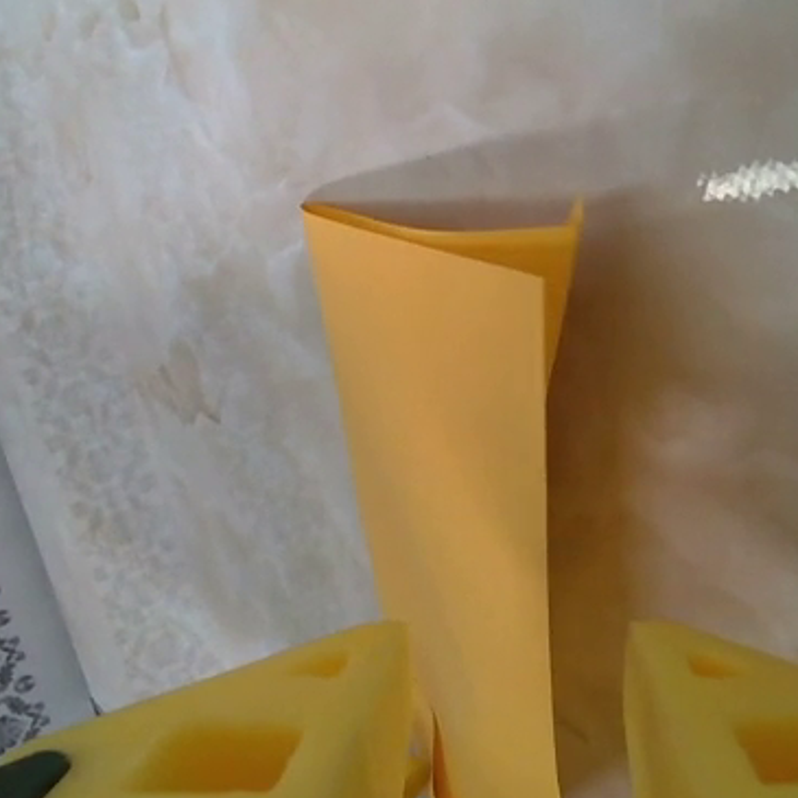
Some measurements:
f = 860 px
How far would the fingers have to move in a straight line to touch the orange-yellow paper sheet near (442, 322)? 0.057 metres
